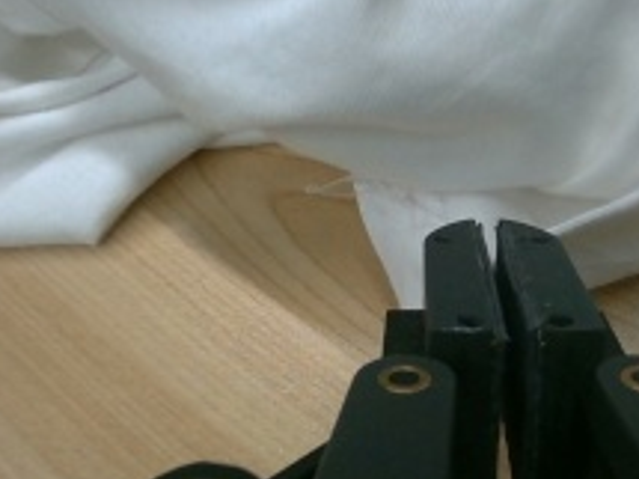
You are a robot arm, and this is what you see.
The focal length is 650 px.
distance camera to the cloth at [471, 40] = 9.9 centimeters
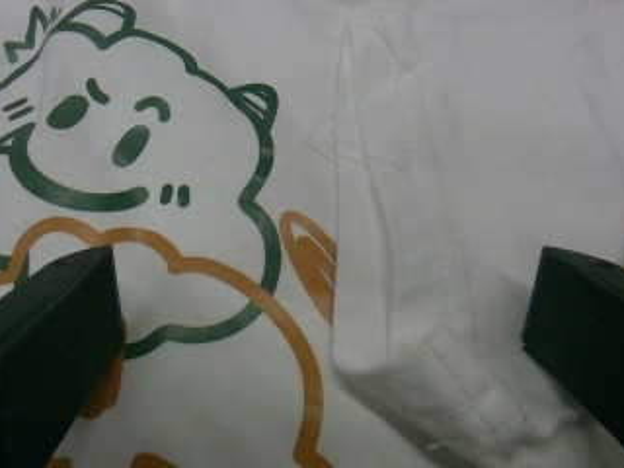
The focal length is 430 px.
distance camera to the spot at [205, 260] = 10.4 centimeters
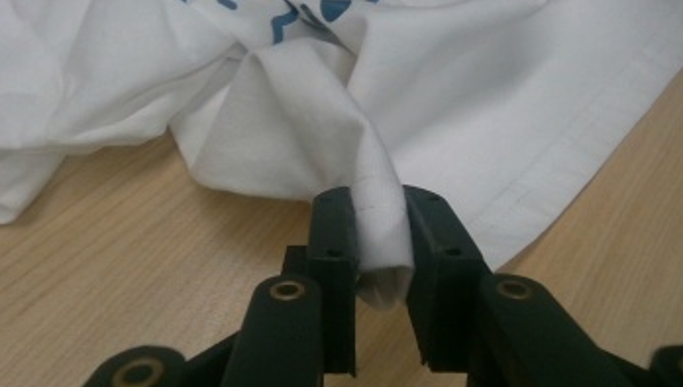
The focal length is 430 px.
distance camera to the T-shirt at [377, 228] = 9.2 centimeters
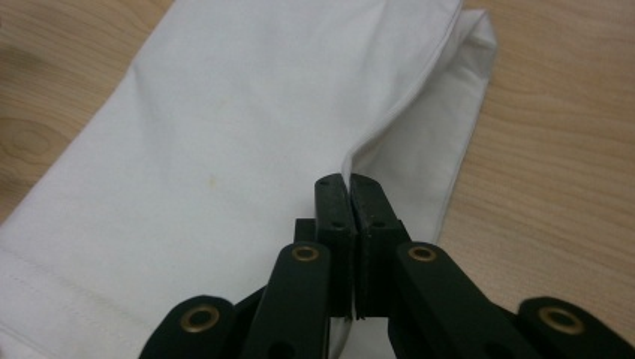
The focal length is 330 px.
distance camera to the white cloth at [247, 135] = 16.5 centimeters
